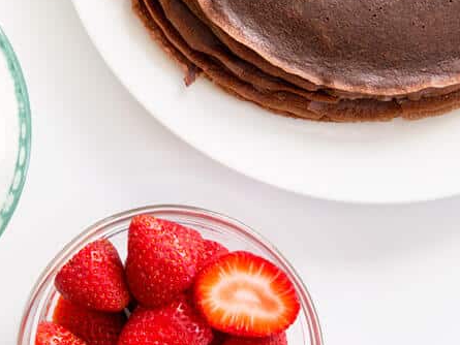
The estimated depth of the red strawberry at (x=246, y=295) from the camera is 54.3 cm.
Along the camera's viewing axis, the whole strawberry at (x=160, y=259) is 54.1 cm out.
Taking depth into account, the whole strawberry at (x=160, y=259) and the red strawberry at (x=246, y=295) are 3.6 cm apart.
Straight-line distance, point (x=319, y=64) to point (x=449, y=210): 9.5 cm.
